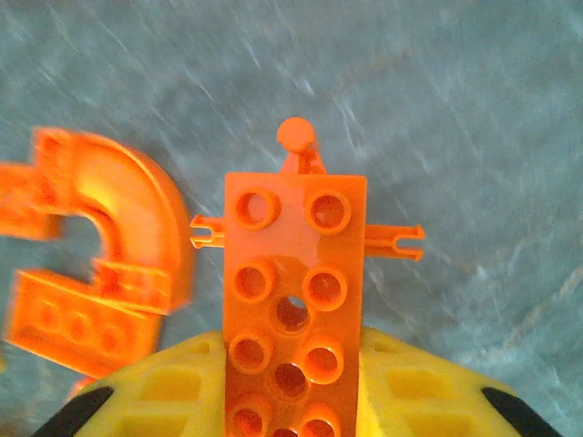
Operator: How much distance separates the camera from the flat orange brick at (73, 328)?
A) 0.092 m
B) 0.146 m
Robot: B
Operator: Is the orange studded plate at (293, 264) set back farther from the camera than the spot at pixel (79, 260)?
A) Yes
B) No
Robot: B
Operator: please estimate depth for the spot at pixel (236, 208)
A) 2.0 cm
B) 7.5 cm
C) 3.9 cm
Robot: B
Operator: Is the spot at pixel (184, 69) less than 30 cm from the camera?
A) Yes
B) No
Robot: A
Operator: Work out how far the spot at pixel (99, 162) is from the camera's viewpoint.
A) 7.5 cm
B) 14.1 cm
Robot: B
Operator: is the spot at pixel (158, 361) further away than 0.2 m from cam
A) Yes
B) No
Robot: B
